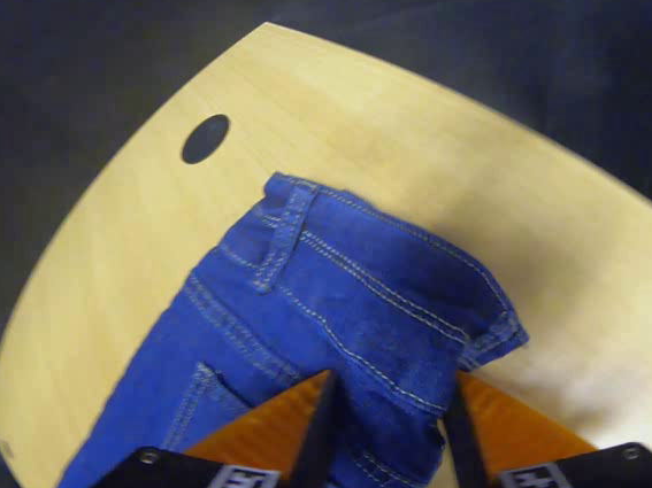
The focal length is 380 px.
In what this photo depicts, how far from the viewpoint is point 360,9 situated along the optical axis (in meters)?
0.357

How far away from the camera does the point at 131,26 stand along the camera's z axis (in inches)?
11.33

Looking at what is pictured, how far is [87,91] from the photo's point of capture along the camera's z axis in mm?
315

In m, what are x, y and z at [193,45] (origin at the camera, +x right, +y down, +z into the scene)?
(-0.171, -0.264, 0.364)

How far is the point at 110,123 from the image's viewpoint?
14.65 inches

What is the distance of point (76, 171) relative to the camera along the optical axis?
0.384 meters

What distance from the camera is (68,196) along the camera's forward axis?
401mm

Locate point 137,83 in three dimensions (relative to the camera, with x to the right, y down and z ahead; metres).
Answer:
(-0.231, -0.205, 0.355)

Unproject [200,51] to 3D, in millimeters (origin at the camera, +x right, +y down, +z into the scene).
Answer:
(-166, -264, 380)

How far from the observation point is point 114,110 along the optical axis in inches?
14.21

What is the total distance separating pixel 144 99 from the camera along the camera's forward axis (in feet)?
1.252

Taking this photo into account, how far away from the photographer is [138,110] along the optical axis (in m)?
0.389
